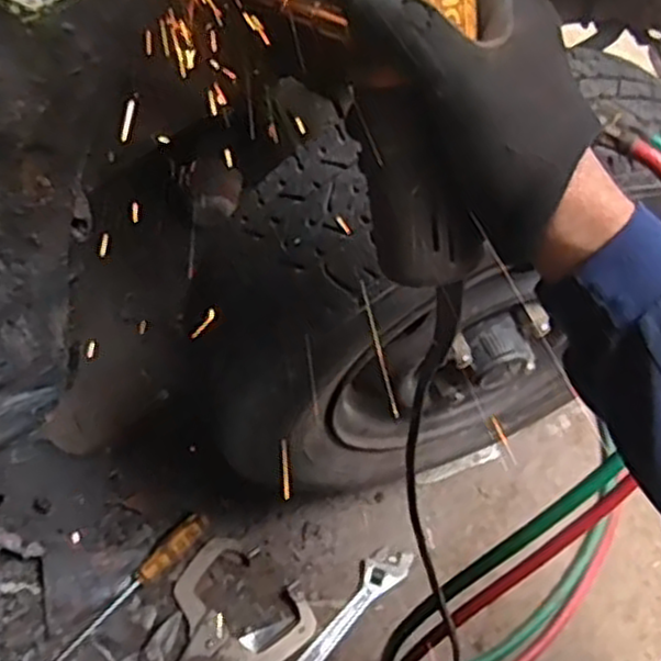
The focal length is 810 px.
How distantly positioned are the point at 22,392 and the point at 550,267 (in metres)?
0.362

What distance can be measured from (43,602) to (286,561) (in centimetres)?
27.3

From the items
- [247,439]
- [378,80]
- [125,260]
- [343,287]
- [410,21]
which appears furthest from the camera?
[125,260]

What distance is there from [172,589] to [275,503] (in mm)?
157

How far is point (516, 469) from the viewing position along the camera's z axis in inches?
40.98

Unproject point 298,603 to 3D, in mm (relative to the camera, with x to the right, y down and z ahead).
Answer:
(-36, 310, 938)

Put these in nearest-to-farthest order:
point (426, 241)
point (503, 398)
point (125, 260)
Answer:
point (426, 241)
point (503, 398)
point (125, 260)

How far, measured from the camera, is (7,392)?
53.6 centimetres

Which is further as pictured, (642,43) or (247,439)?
(642,43)

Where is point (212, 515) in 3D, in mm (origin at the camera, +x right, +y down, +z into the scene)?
(-143, 225, 1008)

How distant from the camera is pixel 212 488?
104.1 cm

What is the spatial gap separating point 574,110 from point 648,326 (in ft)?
0.329

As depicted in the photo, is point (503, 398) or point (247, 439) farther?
point (503, 398)

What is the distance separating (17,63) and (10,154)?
49 millimetres

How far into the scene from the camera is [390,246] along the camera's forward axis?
0.407 metres

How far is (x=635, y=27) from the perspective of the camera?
929 millimetres

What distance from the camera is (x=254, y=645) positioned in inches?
36.02

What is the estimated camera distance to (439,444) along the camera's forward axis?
0.951 meters

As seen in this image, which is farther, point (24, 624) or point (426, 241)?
point (24, 624)

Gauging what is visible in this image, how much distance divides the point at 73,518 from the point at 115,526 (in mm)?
50

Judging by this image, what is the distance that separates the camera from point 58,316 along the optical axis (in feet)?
1.646

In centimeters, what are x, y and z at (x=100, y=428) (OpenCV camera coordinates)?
(-29.0, 12.3, 104.6)

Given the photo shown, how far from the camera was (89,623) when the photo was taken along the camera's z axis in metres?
0.923
